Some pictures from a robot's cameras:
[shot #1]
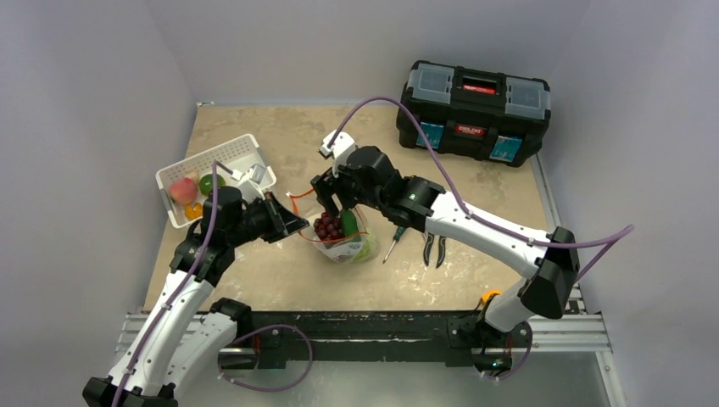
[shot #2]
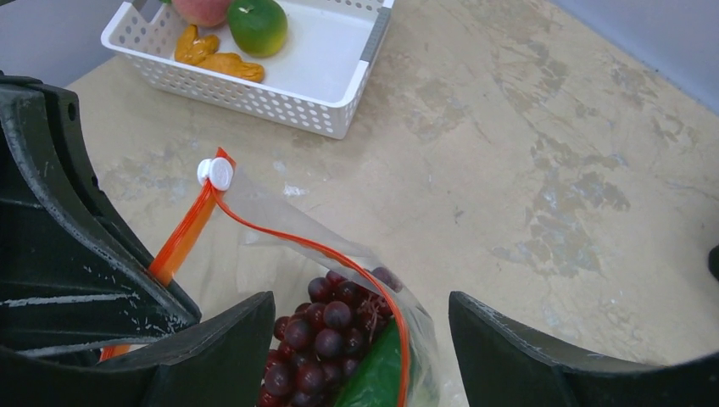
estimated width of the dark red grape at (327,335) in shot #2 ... 2 cm.
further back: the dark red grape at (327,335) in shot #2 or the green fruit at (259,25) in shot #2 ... The green fruit.
